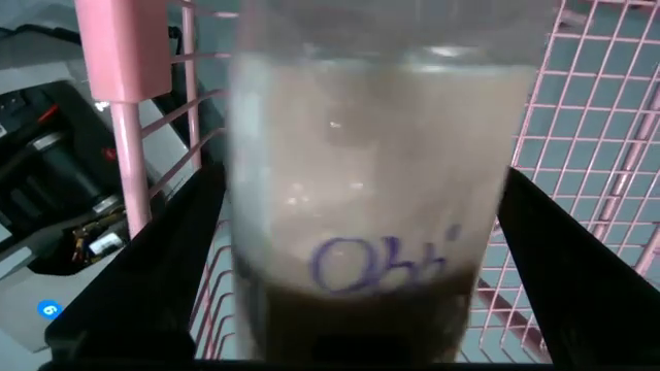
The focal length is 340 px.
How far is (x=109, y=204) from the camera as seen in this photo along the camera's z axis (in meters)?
0.628

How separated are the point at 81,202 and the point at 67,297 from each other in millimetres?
193

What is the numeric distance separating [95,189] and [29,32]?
0.867 feet

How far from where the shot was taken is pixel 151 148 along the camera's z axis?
585 millimetres

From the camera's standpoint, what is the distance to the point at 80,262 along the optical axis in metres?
0.664

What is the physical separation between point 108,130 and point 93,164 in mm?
77

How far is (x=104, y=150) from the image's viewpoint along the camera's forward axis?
0.582 m

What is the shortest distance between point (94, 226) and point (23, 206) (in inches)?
4.43

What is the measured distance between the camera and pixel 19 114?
1.851 feet

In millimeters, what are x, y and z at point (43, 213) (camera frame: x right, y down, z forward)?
(-524, 50, 622)

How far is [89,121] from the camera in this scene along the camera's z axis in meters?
0.559

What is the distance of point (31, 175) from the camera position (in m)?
0.597

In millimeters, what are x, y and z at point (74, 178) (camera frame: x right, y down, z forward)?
(-456, -15, 607)

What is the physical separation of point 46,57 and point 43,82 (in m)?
0.042

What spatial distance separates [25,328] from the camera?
2.201 ft

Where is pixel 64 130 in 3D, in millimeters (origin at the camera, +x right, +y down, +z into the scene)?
(-449, -97, 574)

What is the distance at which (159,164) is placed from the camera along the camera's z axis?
0.592 meters
